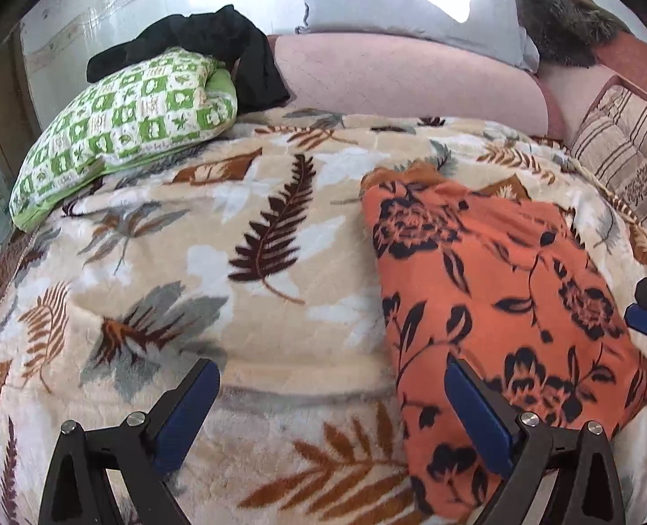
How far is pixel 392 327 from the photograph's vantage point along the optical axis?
162 mm

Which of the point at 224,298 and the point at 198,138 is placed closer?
the point at 224,298

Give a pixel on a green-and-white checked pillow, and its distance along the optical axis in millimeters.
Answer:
(121, 130), 297 millimeters

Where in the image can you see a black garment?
[205, 40]

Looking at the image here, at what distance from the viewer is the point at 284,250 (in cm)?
24.9

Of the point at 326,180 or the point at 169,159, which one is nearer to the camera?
the point at 326,180

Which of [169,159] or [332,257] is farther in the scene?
[169,159]

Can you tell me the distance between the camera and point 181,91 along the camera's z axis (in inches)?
12.13

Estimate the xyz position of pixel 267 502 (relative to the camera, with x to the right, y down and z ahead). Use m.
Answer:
(-0.033, 0.136, 0.108)

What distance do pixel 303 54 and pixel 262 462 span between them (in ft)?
1.943

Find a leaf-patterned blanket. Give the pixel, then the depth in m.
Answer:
[224,254], 0.248 m

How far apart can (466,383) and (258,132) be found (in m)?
0.478

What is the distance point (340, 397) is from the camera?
6.08 inches

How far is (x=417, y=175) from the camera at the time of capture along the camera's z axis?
0.246 m

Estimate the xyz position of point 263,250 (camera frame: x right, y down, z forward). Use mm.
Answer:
(-56, -12, 251)

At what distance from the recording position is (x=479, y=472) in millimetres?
77

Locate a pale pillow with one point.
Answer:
(411, 13)

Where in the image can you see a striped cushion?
(632, 155)

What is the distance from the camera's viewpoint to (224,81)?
0.413 meters

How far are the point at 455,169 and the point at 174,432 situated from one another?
0.417 m

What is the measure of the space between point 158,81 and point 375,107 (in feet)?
1.258

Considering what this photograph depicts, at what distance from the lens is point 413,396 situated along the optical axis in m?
0.124

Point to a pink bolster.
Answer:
(402, 76)
